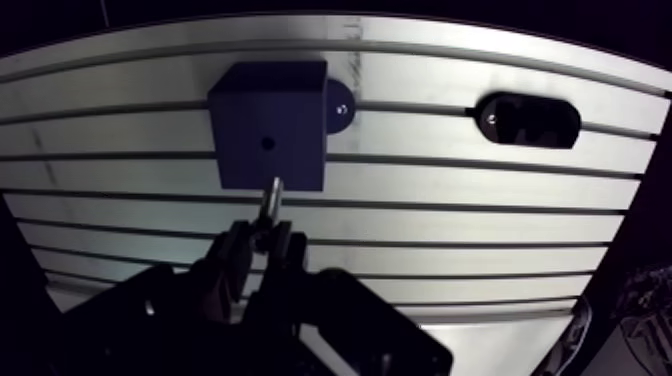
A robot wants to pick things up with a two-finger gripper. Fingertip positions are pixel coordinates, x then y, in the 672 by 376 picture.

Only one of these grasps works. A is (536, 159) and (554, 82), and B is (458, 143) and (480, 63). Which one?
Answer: A

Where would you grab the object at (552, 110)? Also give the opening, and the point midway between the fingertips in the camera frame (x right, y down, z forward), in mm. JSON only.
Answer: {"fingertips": [[524, 148], [537, 92]], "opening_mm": 54, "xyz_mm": [171, -66, 292]}

